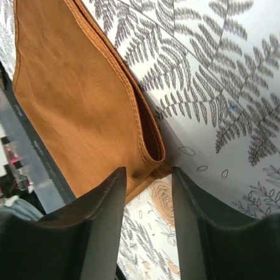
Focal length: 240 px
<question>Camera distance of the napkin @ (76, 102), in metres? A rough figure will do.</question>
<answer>about 0.23 metres</answer>
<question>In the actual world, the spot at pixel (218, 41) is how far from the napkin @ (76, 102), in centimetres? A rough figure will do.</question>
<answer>about 16 centimetres</answer>
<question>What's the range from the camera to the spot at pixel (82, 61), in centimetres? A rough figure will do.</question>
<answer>about 20 centimetres</answer>
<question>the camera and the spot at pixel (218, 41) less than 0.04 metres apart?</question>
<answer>nope</answer>
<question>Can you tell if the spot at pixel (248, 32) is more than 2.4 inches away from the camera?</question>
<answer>yep</answer>
